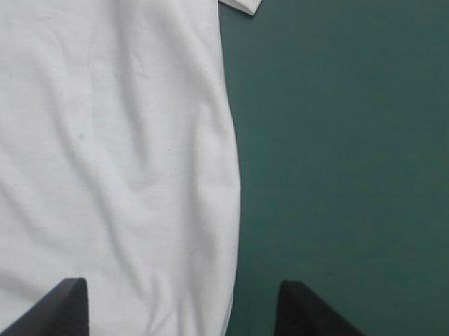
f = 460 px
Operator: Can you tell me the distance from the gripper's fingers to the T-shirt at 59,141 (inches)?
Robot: approx. 9.0 in
